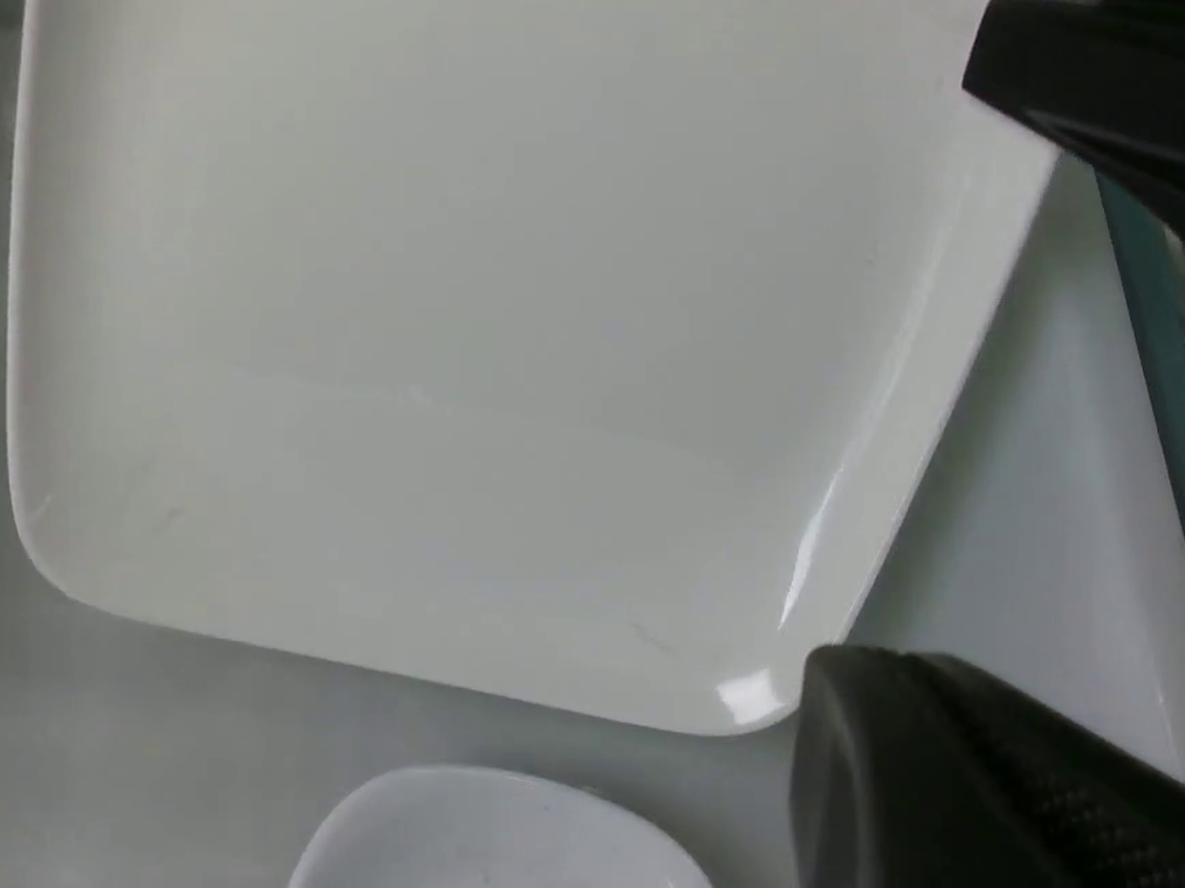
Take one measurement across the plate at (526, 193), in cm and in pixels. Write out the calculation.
Real size ≈ 24.6 cm
Opposite edges: (11, 317), (989, 317)
Apparent size = 989 - 11 = 978 px
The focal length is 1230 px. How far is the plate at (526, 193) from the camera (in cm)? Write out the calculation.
Distance = focal length × real size / apparent size = 1230 × 24.6 / 978 = 30.9 cm
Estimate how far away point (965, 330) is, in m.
0.306
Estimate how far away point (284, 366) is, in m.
0.338
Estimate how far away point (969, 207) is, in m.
0.304
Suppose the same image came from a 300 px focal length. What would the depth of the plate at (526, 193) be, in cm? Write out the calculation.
Distance = focal length × real size / apparent size = 300 × 24.6 / 978 = 7.5 cm
